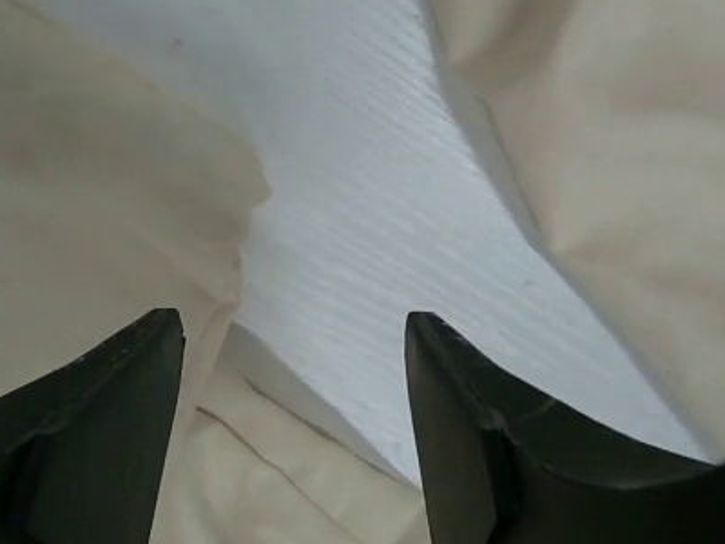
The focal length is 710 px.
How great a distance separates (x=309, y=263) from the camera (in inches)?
8.44

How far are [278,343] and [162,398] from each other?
0.283ft

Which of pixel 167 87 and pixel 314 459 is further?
pixel 314 459

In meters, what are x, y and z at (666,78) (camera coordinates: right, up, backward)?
(0.091, 0.058, -0.214)

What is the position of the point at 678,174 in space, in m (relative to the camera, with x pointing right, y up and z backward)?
(0.098, 0.030, -0.223)

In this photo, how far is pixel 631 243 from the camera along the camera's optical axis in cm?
22.7

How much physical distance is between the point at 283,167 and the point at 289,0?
0.152 ft

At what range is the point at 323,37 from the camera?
19.7 centimetres

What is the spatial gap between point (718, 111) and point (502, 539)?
187 millimetres

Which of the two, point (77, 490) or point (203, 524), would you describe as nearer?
point (77, 490)

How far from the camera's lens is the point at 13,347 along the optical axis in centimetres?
20.8

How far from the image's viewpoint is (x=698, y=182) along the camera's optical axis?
22.5cm

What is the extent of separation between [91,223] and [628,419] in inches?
7.27

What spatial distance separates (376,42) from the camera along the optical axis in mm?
200

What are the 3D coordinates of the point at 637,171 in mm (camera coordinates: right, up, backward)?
(84, 31, -221)

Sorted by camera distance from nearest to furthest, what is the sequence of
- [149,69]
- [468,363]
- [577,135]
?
[468,363] < [149,69] < [577,135]

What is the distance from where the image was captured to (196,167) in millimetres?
202

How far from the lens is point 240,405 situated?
8.71 inches

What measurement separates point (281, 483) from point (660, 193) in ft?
0.498

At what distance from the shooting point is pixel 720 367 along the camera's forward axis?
0.243 meters

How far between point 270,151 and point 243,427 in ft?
0.284

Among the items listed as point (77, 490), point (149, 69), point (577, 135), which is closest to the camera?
point (77, 490)

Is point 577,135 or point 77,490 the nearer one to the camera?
point 77,490
